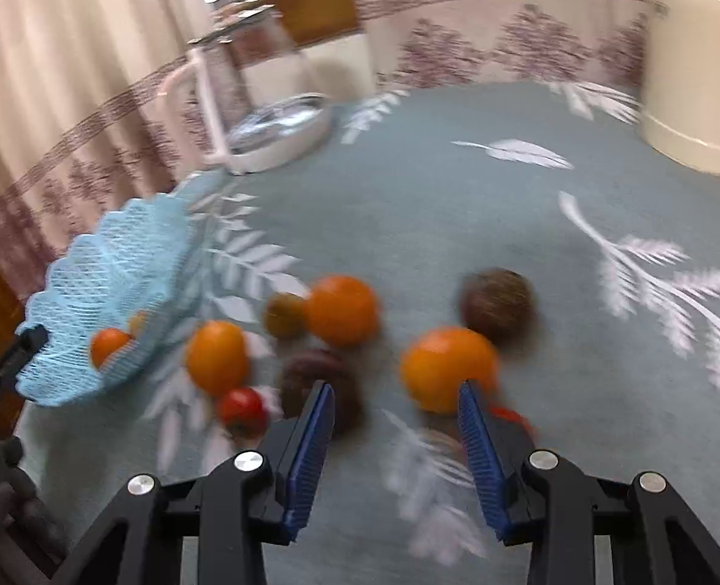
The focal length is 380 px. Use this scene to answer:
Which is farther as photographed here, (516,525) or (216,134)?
(216,134)

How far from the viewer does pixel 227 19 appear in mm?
324

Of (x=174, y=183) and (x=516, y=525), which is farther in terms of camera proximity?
(x=174, y=183)

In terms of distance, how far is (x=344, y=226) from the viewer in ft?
0.936

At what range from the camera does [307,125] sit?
0.411 metres

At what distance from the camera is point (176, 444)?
0.638 feet

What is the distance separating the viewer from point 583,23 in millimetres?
336

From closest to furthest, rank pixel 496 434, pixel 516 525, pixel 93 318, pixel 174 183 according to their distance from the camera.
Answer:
pixel 516 525
pixel 496 434
pixel 93 318
pixel 174 183

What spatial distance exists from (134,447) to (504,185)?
0.323 meters

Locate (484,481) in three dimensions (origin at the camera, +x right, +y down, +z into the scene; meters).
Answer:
(0.029, 0.046, 0.079)

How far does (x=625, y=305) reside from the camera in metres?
0.166

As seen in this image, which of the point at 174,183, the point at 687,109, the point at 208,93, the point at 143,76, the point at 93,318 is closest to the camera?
the point at 687,109

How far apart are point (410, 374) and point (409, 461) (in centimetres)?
4.0

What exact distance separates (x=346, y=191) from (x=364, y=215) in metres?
0.047

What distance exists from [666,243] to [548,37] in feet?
1.259

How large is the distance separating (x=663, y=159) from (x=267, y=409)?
374mm

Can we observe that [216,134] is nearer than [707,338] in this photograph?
No

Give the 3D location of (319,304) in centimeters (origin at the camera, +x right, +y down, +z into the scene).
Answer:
(-2.1, 0.6, 19.7)

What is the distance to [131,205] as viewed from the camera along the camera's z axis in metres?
0.319

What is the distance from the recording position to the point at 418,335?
0.200m

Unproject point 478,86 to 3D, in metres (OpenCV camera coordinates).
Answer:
(0.149, -0.271, 0.421)

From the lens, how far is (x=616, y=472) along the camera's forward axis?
0.384ft

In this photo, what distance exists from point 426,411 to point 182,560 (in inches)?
5.98
